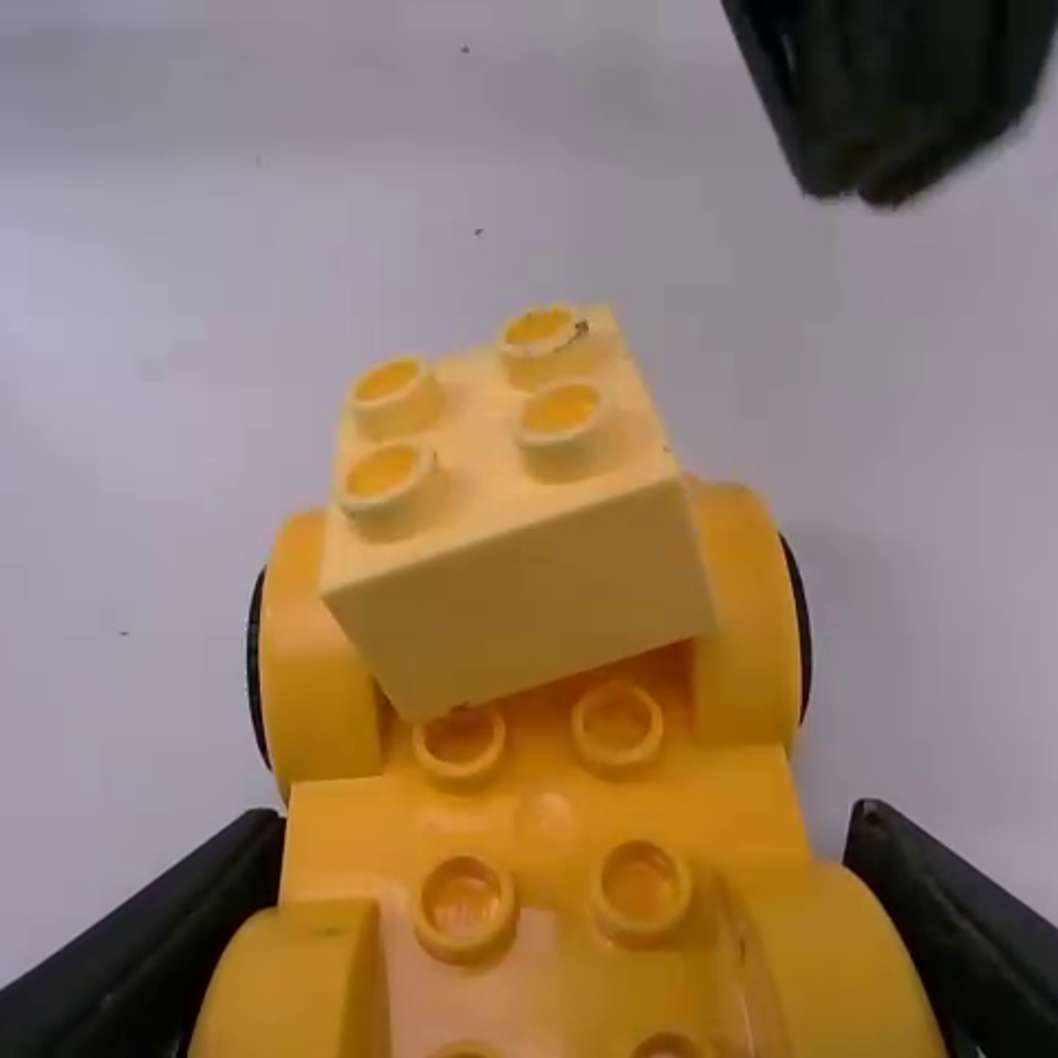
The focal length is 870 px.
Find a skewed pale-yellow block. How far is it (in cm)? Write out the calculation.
Position in the image: (525, 574)
Edge pixels: (320, 564), (673, 455)
Apparent span = sqrt((673 - 320)^2 + (564 - 455)^2) = 369 px
Physical span ≈ 3.2 cm
Distance = focal length * physical span / apparent span = 870 * 3.2 / 369 = 7.5 cm
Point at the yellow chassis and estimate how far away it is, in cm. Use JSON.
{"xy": [543, 827], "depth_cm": 8.4}
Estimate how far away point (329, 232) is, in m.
0.196
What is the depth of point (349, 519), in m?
0.077
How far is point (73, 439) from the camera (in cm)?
15.5
